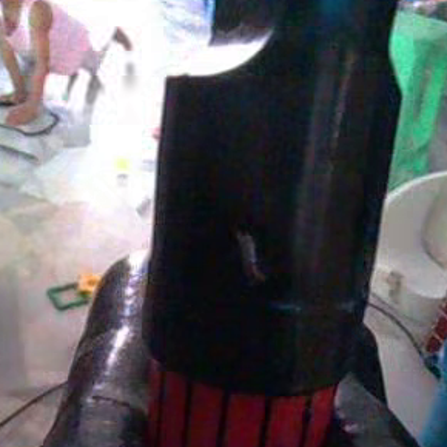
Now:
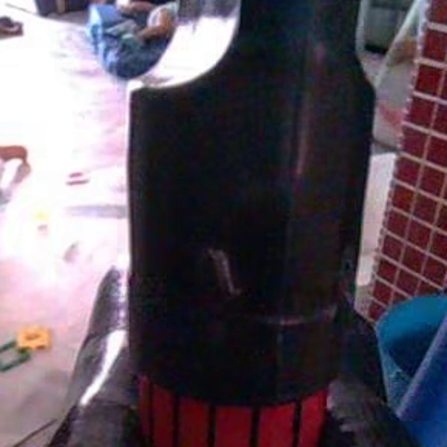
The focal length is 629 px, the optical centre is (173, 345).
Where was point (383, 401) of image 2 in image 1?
on the gripper
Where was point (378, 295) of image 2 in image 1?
out of view
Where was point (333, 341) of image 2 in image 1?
on the gripper
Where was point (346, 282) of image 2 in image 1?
on the gripper
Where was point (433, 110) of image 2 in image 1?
out of view
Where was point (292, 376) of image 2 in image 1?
on the gripper
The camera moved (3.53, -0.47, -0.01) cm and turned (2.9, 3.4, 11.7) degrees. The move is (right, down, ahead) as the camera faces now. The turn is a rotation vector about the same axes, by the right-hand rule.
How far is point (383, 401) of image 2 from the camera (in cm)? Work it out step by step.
In image 1: it moves with the camera, so can't triangulate
Estimated depth ≈ 7.4 cm
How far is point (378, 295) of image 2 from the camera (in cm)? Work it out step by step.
In image 1: out of view, so can't triangulate
Estimated depth ≈ 117.9 cm
